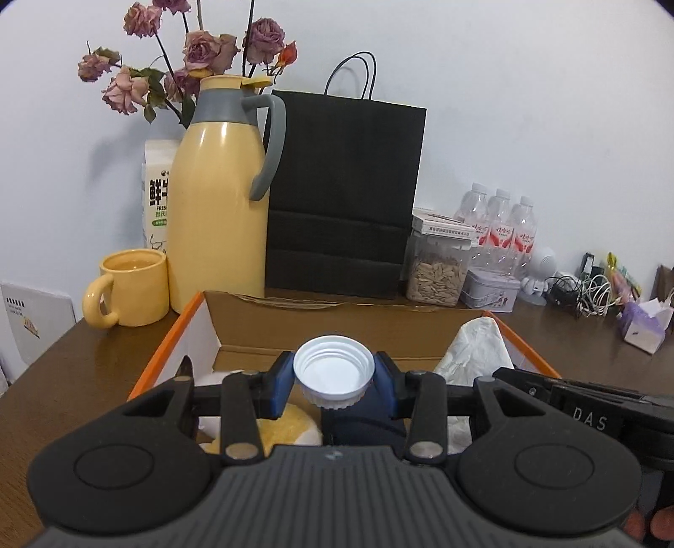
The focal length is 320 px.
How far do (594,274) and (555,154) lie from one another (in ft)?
1.070

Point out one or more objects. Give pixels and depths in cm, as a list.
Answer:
- open cardboard box (337, 325): 33.6 cm
- tin (488, 288): 52.4 cm
- black paper bag (343, 194): 48.7 cm
- white plastic cap (334, 366): 13.4 cm
- milk carton (157, 189): 40.2 cm
- yellow mug (130, 286): 32.3 cm

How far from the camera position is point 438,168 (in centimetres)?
58.3

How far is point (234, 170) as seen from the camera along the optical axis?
1.101 feet

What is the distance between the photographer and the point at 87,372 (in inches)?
9.57

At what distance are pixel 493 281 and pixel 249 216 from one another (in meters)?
0.430

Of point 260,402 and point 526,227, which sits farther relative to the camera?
point 526,227

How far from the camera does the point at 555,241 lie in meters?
0.642

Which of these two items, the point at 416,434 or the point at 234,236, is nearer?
the point at 416,434

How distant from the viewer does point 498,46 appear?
0.477m

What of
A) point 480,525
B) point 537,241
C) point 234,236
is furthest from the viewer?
point 537,241

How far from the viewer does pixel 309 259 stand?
51.4 cm

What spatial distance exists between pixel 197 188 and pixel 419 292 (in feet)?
1.277

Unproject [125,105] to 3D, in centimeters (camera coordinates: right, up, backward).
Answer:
(-29.1, 24.4, -31.3)

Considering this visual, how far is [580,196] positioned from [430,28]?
541mm

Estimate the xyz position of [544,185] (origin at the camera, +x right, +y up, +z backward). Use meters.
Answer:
(0.490, 0.225, -0.594)

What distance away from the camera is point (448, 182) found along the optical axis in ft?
1.943

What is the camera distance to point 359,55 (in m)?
0.495
